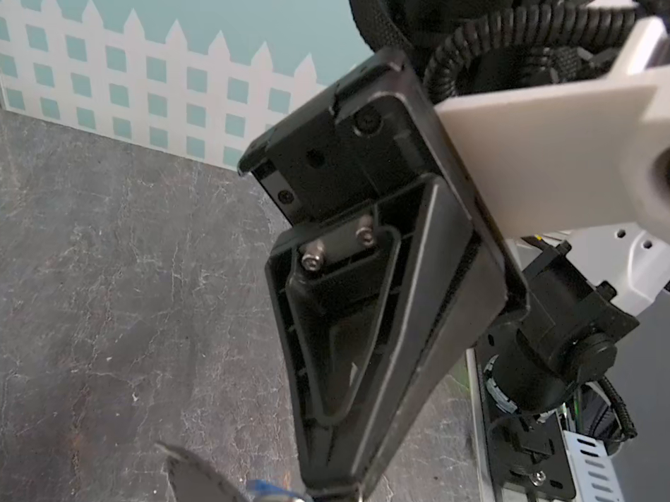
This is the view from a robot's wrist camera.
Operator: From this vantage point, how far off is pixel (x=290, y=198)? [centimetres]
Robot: 16.7 cm
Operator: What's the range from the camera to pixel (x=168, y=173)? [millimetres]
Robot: 640 mm
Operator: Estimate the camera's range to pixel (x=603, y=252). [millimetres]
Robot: 387 mm
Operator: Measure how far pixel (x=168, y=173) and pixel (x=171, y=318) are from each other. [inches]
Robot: 10.0 in
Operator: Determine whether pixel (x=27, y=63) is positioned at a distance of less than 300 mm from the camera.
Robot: Nope
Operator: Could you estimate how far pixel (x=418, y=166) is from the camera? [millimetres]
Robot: 140 mm
